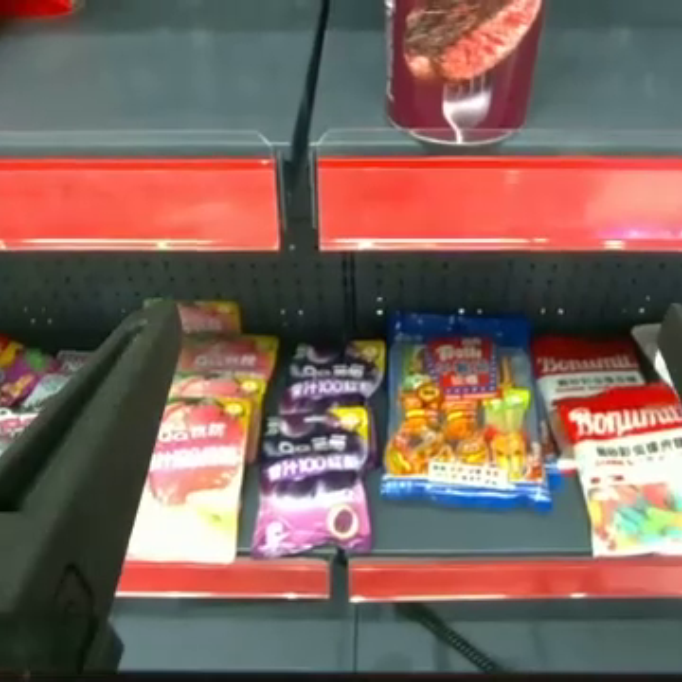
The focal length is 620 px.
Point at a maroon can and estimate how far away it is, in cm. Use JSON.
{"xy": [461, 40], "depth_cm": 24.4}
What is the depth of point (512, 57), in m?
0.242
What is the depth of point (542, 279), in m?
0.693
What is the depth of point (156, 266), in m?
0.682
